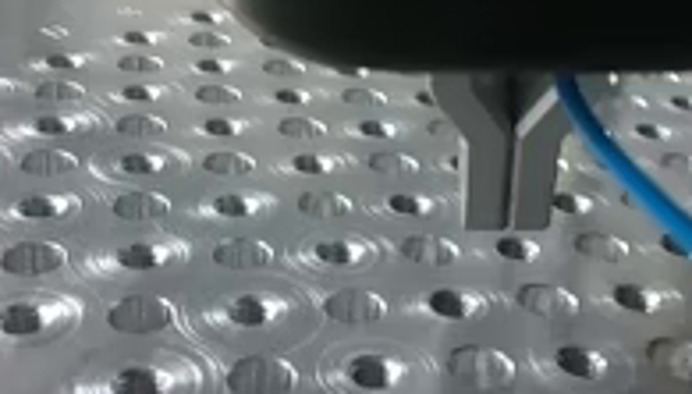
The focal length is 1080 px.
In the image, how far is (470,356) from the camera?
0.14 m

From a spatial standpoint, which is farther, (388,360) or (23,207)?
(23,207)

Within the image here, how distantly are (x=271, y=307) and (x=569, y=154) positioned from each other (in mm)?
76

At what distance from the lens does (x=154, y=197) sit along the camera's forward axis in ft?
0.56

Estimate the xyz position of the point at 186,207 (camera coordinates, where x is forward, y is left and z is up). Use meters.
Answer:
(0.169, 0.025, -0.002)

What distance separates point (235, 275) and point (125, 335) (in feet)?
0.07

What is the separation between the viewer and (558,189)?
0.608 ft

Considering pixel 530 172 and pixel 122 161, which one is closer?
pixel 530 172

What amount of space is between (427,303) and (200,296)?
31 mm

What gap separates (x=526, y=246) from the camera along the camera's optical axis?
17.0cm

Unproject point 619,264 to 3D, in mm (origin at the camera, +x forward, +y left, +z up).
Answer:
(166, -43, -11)

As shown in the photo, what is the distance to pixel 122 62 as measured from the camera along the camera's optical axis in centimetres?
21.7

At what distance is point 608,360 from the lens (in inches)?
5.68

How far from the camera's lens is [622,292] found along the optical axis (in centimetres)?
16.1

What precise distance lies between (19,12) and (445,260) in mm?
121

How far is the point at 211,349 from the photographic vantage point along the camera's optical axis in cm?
13.9

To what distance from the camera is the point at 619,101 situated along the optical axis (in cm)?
22.4

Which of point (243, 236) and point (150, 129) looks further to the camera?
point (150, 129)

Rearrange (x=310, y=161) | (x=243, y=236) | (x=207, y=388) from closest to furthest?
1. (x=207, y=388)
2. (x=243, y=236)
3. (x=310, y=161)

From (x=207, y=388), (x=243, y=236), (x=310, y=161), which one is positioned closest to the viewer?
(x=207, y=388)

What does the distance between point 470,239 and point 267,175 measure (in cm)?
3.6

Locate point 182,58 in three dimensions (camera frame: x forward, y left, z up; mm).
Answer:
(222, 33, 28)

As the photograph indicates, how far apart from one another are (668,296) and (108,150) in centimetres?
9.4
